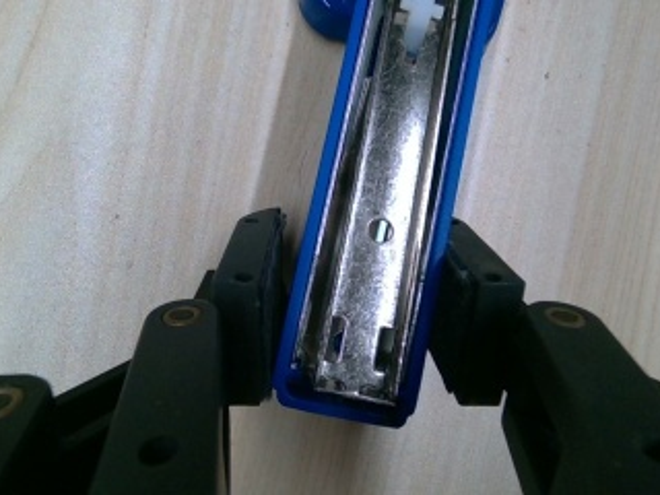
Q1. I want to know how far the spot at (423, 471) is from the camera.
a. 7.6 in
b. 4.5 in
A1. b

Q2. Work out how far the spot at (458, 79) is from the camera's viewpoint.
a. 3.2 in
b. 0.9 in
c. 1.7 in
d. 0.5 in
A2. a

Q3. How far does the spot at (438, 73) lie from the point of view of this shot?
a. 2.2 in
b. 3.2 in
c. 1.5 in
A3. b

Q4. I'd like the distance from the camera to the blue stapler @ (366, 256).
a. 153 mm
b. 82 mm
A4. b

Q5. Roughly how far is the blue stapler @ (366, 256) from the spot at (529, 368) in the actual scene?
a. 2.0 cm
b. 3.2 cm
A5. b

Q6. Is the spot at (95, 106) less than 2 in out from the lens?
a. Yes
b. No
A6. b

